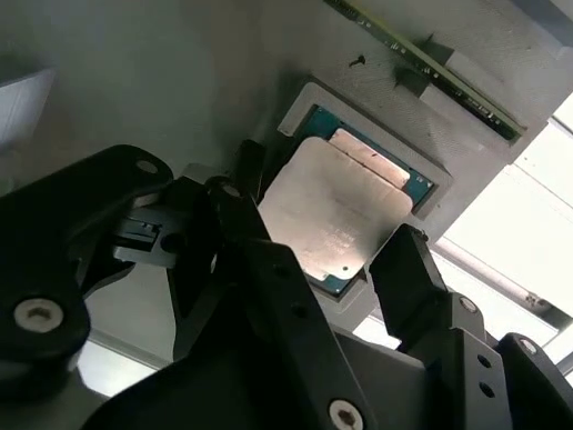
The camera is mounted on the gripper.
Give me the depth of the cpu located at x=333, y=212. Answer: 14.2 centimeters
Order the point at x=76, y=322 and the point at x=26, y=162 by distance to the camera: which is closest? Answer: The point at x=76, y=322
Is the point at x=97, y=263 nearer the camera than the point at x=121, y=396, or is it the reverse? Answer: The point at x=121, y=396
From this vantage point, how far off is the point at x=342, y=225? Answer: 14.4 centimeters
